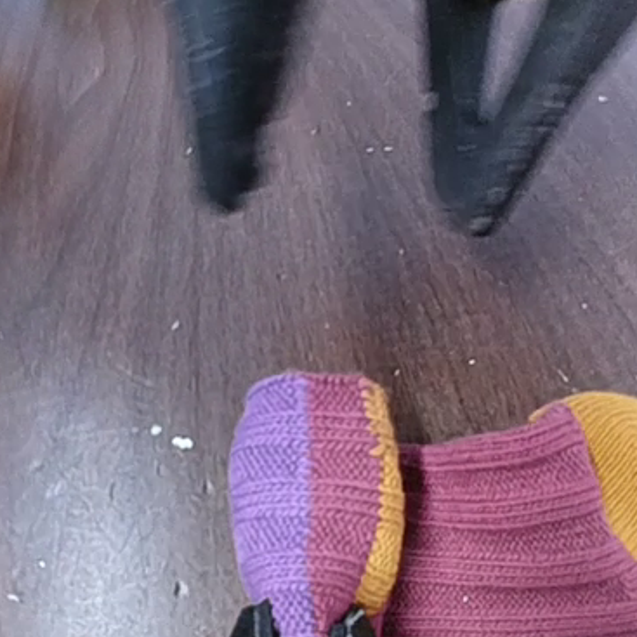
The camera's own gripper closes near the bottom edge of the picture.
Question: In the approach direction, what's the distance between the fingertips and the sock at (617, 570) in cm?
Answer: 0.6 cm

Question: How far left or right of the fingertips is the sock at (617, 570) in cm?
Answer: right 6.1 cm

